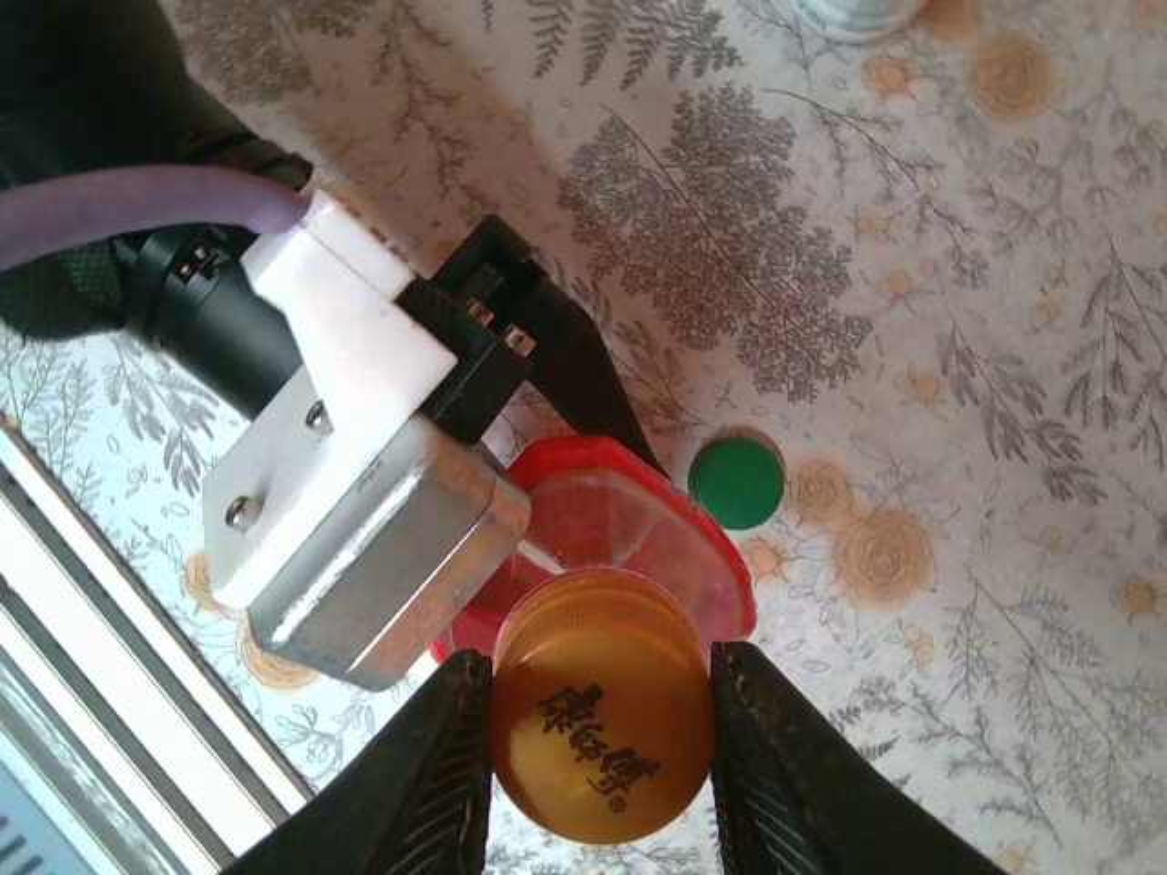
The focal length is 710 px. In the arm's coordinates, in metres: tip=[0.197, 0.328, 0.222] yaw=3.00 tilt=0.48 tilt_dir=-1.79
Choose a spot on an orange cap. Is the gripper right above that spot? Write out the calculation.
Orange cap: at (602, 720)
Spot straight below the gripper: (601, 681)
Offset right in the image ≈ -0.001 m
Offset up in the image ≈ -0.002 m
Image right, in the arm's axes = (cos(yaw), sin(yaw)) = (cos(3.00), sin(3.00)) = (-0.990, 0.141)
Image up, in the arm's axes = (-sin(yaw), cos(yaw)) = (-0.141, -0.990)
Move = offset right · image right + offset up · image up = -0.001 · (-0.990, 0.141) + (-0.002) · (-0.141, -0.990) = (0.001, 0.002) m
Goal = tip + move = (0.197, 0.328) + (0.001, 0.002) = (0.198, 0.330) m
Length of the move = √(0.001² + 0.002²) = 0.002 m
Lined up (within 0.02 m)? 0.002 < 0.02, so yes
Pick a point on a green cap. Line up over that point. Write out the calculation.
Green cap: at (737, 478)
Spot straight below the gripper: (601, 681)
Offset right in the image ≈ 0.069 m
Offset up in the image ≈ 0.020 m
Image right, in the arm's axes = (cos(yaw), sin(yaw)) = (cos(3.00), sin(3.00)) = (-0.990, 0.141)
Image up, in the arm's axes = (-sin(yaw), cos(yaw)) = (-0.141, -0.990)
Move = offset right · image right + offset up · image up = 0.069 · (-0.990, 0.141) + 0.020 · (-0.141, -0.990) = (-0.071, -0.010) m
Goal = tip + move = (0.197, 0.328) + (-0.071, -0.010) = (0.126, 0.318) m
Length of the move = √((-0.071)² + (-0.010)²) = 0.072 m
Already lined up (within 0.02 m)? 0.072 ≥ 0.02, so no
